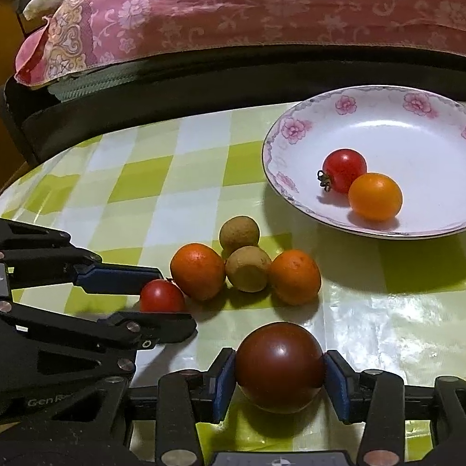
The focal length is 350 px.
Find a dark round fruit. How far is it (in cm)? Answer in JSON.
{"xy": [279, 367], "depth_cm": 12.3}
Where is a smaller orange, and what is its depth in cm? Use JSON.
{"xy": [294, 278], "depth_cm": 18.0}
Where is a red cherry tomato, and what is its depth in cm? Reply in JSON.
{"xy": [344, 165], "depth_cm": 21.6}
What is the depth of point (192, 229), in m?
0.24
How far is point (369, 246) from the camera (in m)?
0.21
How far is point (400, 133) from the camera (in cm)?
26.3
